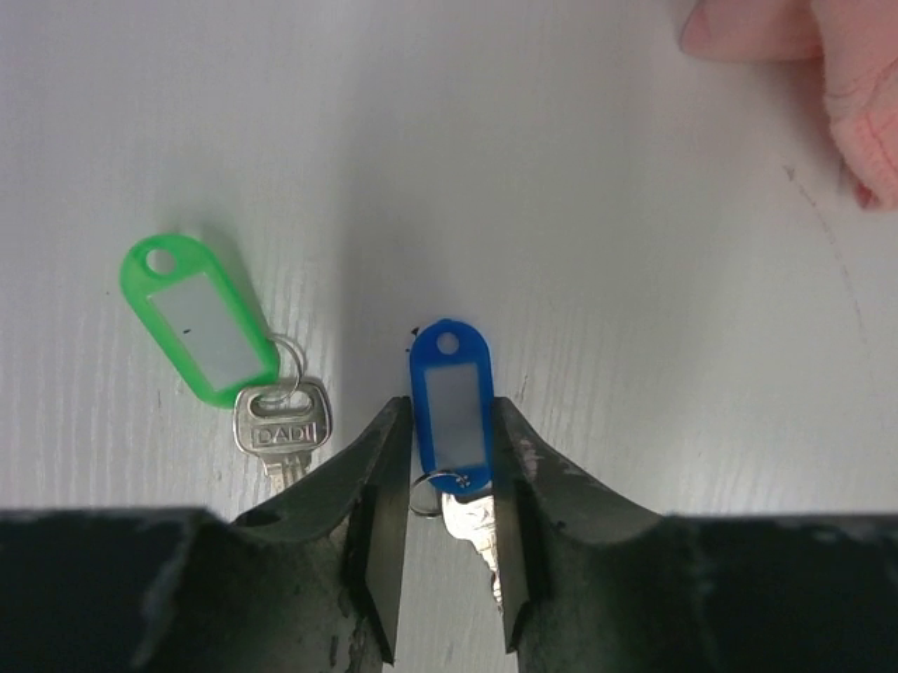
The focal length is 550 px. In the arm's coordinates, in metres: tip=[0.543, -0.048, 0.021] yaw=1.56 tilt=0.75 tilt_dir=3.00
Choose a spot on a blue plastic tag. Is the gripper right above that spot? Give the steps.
Blue plastic tag: pixel (451, 354)
Going straight down, the gripper lands at: (448, 406)
Offset right in the image ≈ 0.001 m
Offset up in the image ≈ 0.015 m
Image right, in the arm's axes = (cos(yaw), sin(yaw)) = (cos(1.56), sin(1.56)) = (0.011, 1.000)
Image up, in the arm's axes = (-sin(yaw), cos(yaw)) = (-1.000, 0.011)
Move = offset right * image right + offset up * image up = 0.001 * (0.011, 1.000) + 0.015 * (-1.000, 0.011) = (-0.015, 0.001) m
New position = tip + move = (0.543, -0.048) + (-0.015, 0.001) = (0.528, -0.047) m
Distance to move = sqrt((-0.015)^2 + 0.001^2) = 0.015 m
Lined up (within 0.02 m)? 0.015 < 0.02, so yes
